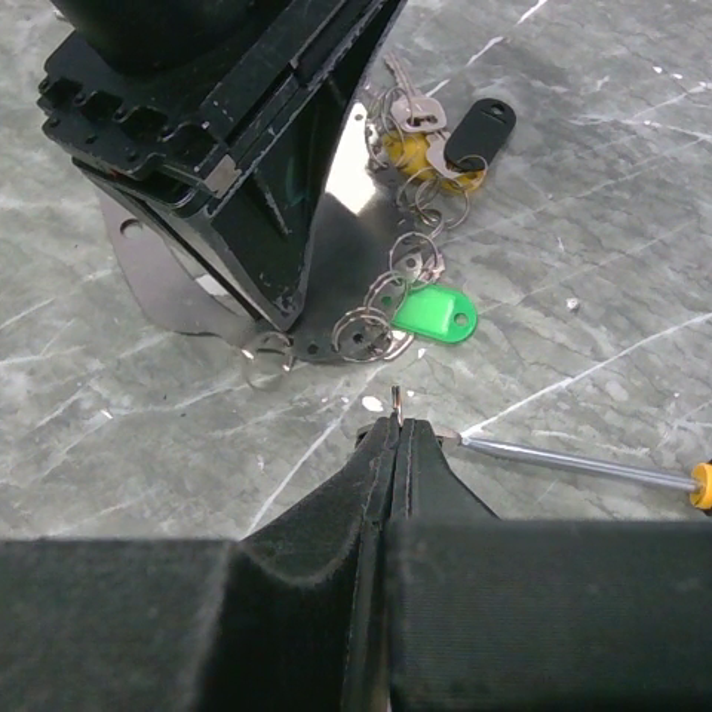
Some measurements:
How far should the jaws open to grab the green key in cm? A rough figure will do.
Answer: 3 cm
Need depth of the green key from the camera. Measure in cm. A rough figure will do.
Answer: 26 cm
